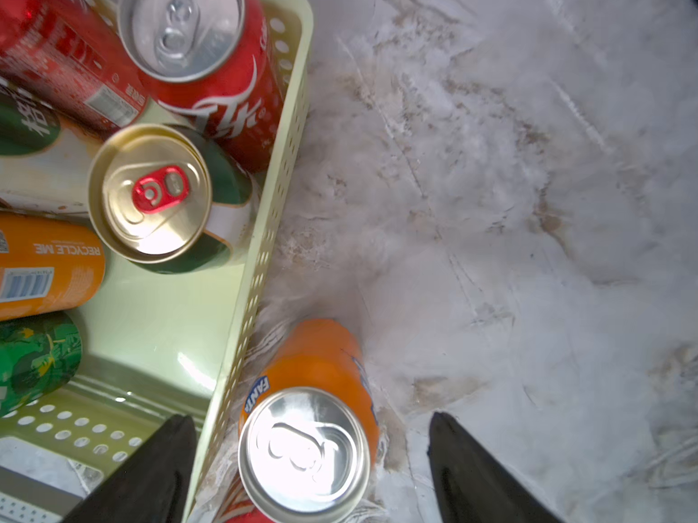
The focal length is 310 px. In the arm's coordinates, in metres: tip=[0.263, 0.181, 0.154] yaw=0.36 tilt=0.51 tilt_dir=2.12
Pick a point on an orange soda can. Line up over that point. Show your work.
Orange soda can: at (306, 437)
Spot straight below the gripper: (321, 390)
Error right in the image ≈ -0.006 m
Error up in the image ≈ -0.018 m
Image right, in the arm's axes = (cos(yaw), sin(yaw)) = (cos(0.36), sin(0.36)) = (0.936, 0.352)
Image up, in the arm's axes = (-sin(yaw), cos(yaw)) = (-0.352, 0.936)
Move = error right · image right + error up · image up = -0.006 · (0.936, 0.352) + (-0.018) · (-0.352, 0.936) = (0.001, -0.019) m
New position = tip + move = (0.263, 0.181) + (0.001, -0.019) = (0.264, 0.162) m
Distance to move = √(0.001² + (-0.019)²) = 0.019 m
Lined up before moving (within 0.02 m)? 0.019 < 0.02, so yes
